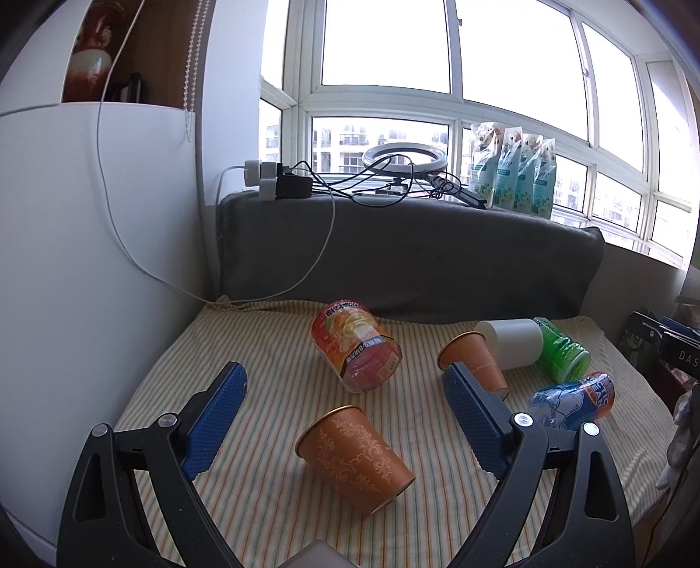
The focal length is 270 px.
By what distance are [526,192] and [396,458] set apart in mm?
683

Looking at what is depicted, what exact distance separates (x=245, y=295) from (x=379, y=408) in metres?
0.34

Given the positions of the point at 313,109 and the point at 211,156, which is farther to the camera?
the point at 313,109

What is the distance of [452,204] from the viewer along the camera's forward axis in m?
0.43

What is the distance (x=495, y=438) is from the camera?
0.06 m

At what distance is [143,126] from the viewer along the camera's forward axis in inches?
10.28

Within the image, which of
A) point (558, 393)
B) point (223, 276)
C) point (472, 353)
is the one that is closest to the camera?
point (558, 393)

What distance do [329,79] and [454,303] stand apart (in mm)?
1115

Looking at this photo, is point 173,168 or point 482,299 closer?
point 173,168

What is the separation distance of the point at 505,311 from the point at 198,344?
0.56 m

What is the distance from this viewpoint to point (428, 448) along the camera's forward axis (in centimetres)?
23.2

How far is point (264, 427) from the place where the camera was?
0.822 feet

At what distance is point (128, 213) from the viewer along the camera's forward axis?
28.2cm

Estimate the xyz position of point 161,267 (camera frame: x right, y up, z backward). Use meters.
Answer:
(-0.308, 0.039, -0.374)

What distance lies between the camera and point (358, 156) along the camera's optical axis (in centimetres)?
112.2

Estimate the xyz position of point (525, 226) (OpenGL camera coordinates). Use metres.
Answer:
(0.340, 0.121, -0.414)

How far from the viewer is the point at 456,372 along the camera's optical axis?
0.327 ft
